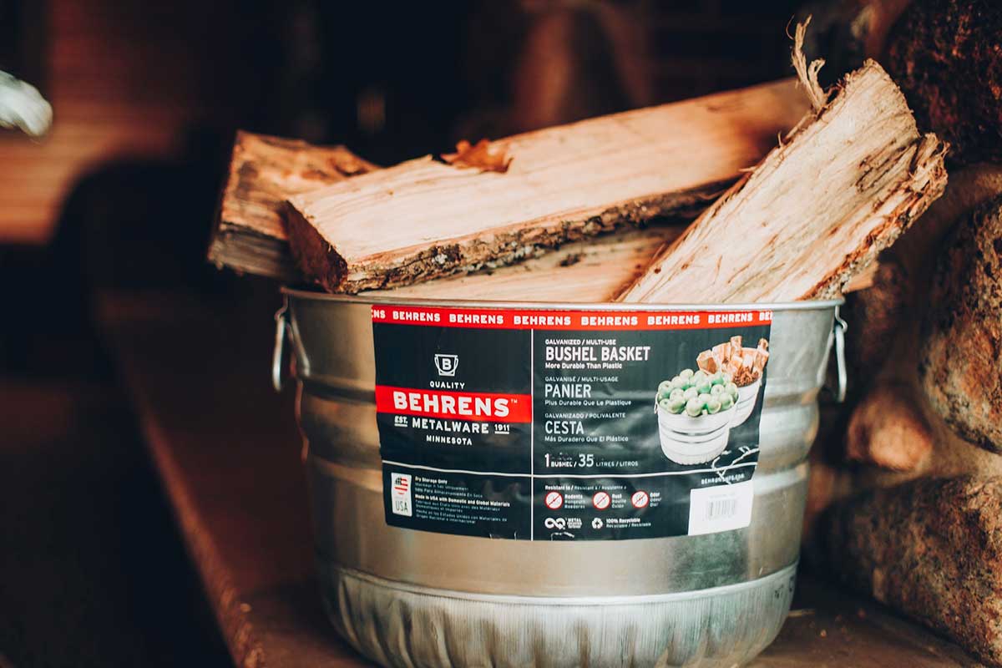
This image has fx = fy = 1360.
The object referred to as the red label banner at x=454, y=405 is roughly 114 mm long.
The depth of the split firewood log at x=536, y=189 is 1100 mm.
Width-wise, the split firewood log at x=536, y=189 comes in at 90 mm.
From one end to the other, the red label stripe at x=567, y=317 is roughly 285 mm.
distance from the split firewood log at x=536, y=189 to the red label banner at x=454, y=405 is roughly 206 mm
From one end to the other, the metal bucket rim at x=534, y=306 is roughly 423 mm.
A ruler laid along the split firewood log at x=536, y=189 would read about 427 mm.
